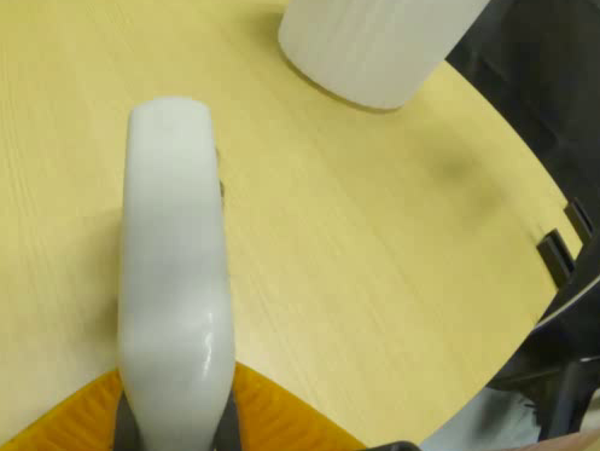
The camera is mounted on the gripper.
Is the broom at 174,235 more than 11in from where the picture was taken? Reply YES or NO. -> NO
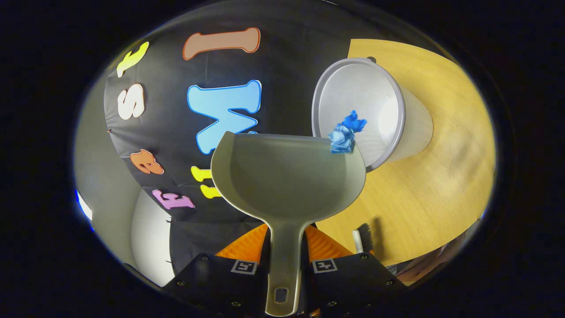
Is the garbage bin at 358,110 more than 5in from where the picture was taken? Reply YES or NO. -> YES
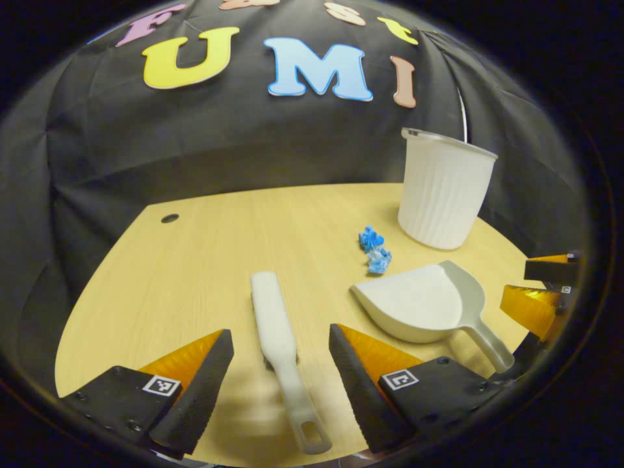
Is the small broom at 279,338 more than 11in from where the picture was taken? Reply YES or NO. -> NO
